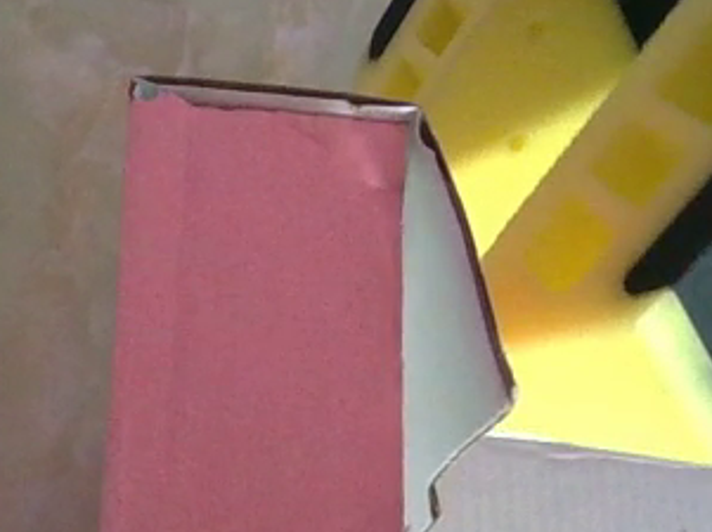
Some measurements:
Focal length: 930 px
Can you tell how far the raised pink panel located at (x=244, y=490) is from the camera? Report lengths in mm. Return JSON.
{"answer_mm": 77}
how far between pixel (x=438, y=344) and the raised pink panel located at (x=244, y=490)
Report lengths in mm. Return JSON.
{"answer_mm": 28}
checking depth order, pixel (x=438, y=344) or pixel (x=545, y=128) nearer the camera? Return JSON.
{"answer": "pixel (x=438, y=344)"}
Please give distance of pixel (x=545, y=128) from pixel (x=434, y=348). Report lengths in mm. Return JSON.
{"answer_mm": 66}
Pixel (x=434, y=348) vs pixel (x=209, y=65): is the first one nearer the camera? Return JSON.
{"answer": true}
So how far away from us is pixel (x=519, y=261) in this picture? Report lengths in mm. Return JSON.
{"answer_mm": 116}
